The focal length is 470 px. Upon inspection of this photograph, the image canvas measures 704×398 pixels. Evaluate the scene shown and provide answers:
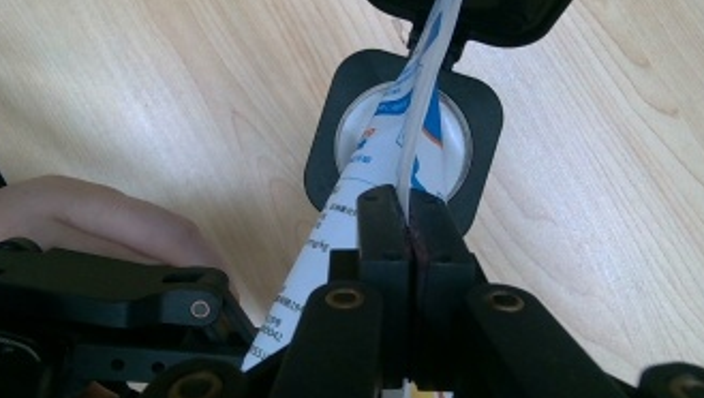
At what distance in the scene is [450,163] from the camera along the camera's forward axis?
198mm

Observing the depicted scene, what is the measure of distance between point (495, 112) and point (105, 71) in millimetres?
227

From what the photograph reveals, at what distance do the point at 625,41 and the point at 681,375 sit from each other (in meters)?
0.272

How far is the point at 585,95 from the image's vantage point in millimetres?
273

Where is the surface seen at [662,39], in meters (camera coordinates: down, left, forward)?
(-0.094, -0.183, 0.272)

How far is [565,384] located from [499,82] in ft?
0.804

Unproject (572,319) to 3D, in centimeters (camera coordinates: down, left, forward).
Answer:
(7.2, -13.0, 27.1)

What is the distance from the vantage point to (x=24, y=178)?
28.1cm

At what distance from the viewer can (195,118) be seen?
278mm

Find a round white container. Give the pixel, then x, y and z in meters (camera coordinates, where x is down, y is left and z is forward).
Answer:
(456, 135), at (-0.027, -0.044, 0.197)

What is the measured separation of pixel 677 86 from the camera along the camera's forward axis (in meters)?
0.272

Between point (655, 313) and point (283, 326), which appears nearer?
point (283, 326)

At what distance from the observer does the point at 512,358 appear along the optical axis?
59mm

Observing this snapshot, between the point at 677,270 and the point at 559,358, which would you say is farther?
the point at 677,270

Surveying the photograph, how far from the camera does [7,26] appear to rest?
0.924 feet

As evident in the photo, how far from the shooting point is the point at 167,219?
0.545 ft

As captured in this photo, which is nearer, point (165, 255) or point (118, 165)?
point (165, 255)

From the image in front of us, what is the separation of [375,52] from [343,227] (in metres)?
0.095
